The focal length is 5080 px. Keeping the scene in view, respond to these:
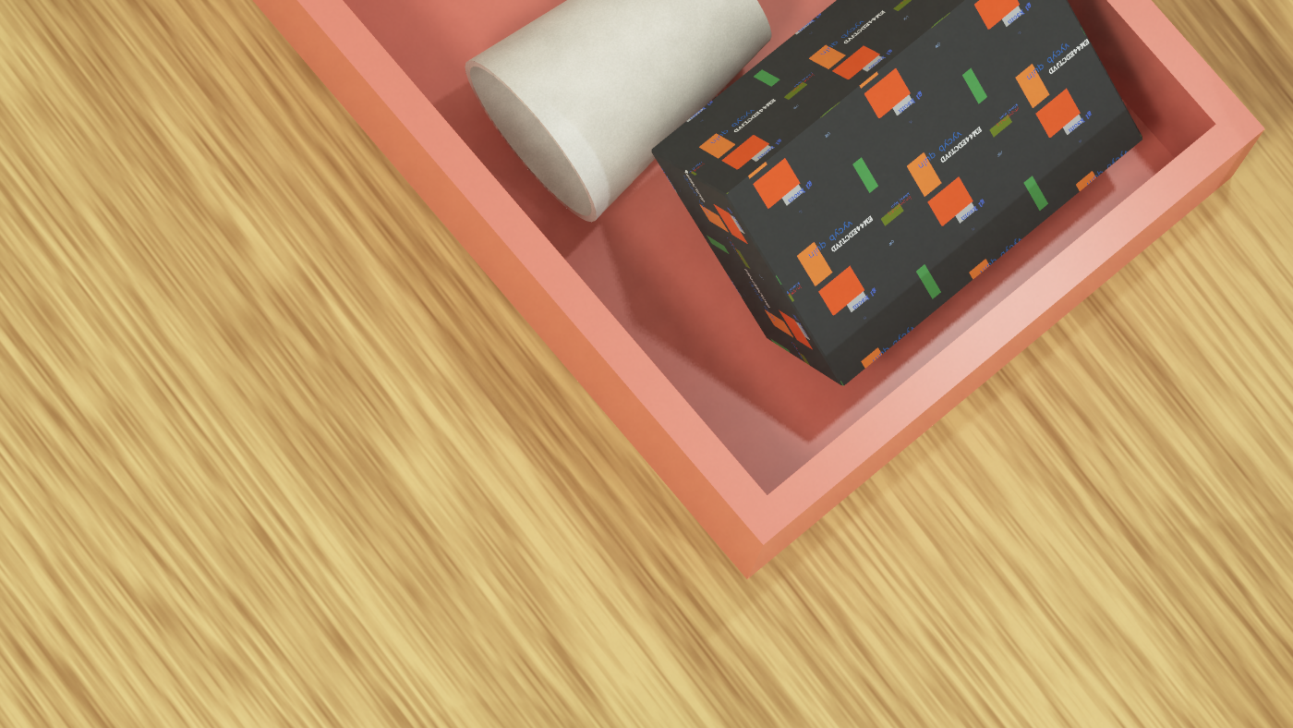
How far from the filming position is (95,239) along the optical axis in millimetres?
2030

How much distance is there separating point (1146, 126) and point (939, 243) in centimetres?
13.0

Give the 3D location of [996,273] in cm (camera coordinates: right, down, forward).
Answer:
(14.1, -3.6, 204.7)

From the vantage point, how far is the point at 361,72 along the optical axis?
197.4cm

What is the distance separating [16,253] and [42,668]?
168 millimetres

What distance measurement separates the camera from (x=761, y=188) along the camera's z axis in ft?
6.356

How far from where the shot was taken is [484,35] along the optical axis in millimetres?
2055

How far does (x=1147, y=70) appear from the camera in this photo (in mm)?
2016

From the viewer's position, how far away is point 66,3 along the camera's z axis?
6.727ft

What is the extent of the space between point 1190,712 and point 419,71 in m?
0.402

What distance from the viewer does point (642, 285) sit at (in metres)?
2.037

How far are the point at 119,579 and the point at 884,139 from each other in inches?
13.69

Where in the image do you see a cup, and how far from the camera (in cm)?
[610,86], 197.5 cm

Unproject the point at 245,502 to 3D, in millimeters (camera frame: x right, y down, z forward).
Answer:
(-159, 55, 2011)

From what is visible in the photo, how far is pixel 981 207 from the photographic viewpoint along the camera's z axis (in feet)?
6.520
